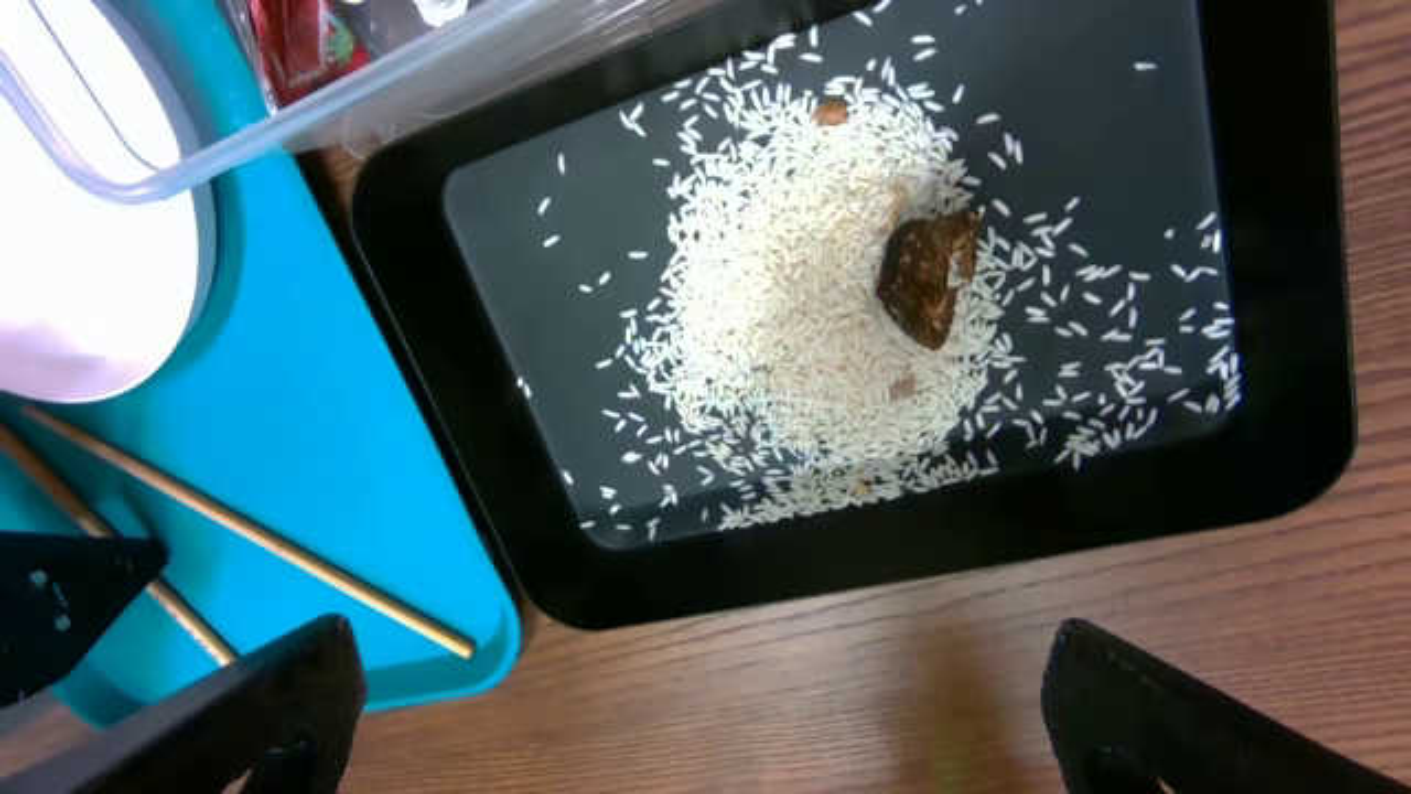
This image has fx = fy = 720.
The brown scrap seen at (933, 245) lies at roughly 9 inches from the camera.
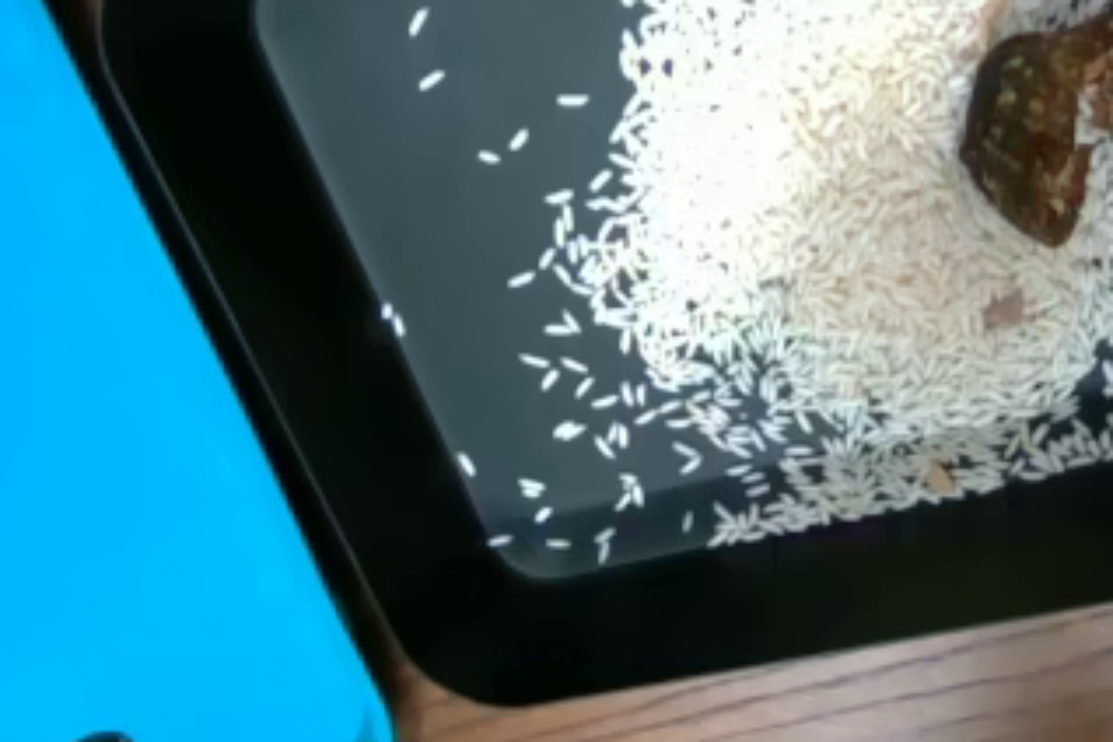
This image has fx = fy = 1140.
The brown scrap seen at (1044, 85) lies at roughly 8 inches from the camera.
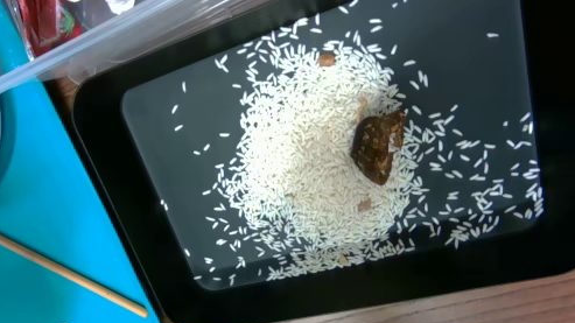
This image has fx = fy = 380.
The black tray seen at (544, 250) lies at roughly 9 inches from the camera.
